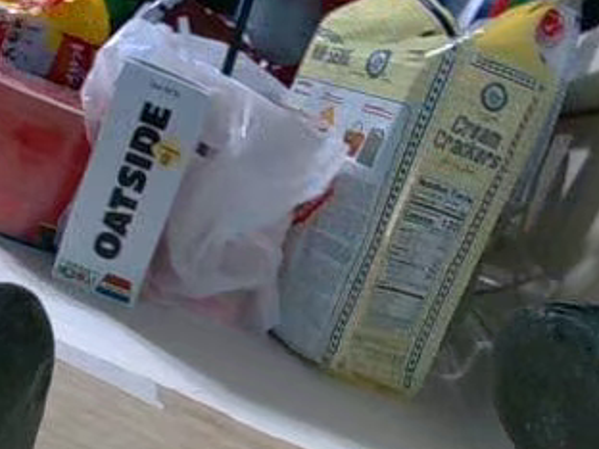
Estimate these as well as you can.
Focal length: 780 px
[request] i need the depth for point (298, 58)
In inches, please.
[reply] 21.6in
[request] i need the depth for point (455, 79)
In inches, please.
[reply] 15.4in
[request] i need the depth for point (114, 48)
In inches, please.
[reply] 15.4in
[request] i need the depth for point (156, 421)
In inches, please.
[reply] 10.7in
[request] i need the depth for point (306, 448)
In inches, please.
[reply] 12.2in
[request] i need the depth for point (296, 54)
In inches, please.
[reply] 21.7in
